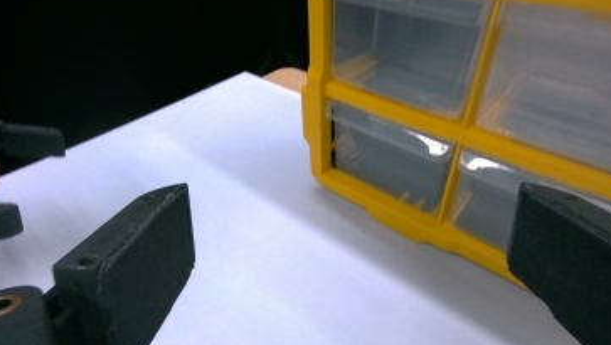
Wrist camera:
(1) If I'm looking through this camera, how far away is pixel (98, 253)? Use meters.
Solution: Roughly 0.065 m from the viewpoint.
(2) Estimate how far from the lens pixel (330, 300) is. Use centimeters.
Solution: Its depth is about 28.2 cm.
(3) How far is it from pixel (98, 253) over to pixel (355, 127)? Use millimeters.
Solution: Best guess: 257 mm.
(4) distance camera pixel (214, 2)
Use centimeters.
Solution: 143.9 cm from the camera.
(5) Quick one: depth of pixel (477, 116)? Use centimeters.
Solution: Roughly 23.8 cm from the viewpoint.
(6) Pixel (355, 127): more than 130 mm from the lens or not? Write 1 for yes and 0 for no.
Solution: 1
